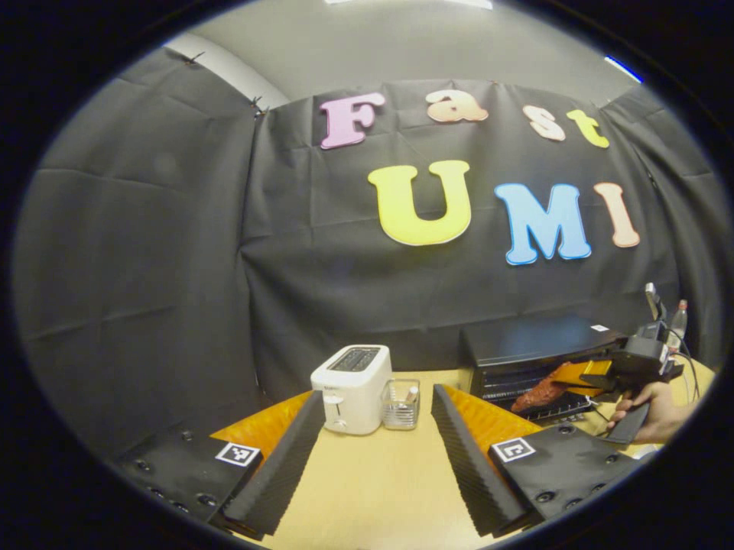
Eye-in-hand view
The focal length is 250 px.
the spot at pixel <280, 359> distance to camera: 34 inches.
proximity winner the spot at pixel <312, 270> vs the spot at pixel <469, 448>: The spot at pixel <469, 448>.
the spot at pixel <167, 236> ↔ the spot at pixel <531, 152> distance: 52 inches.
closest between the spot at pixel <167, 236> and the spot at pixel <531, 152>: The spot at pixel <167, 236>.
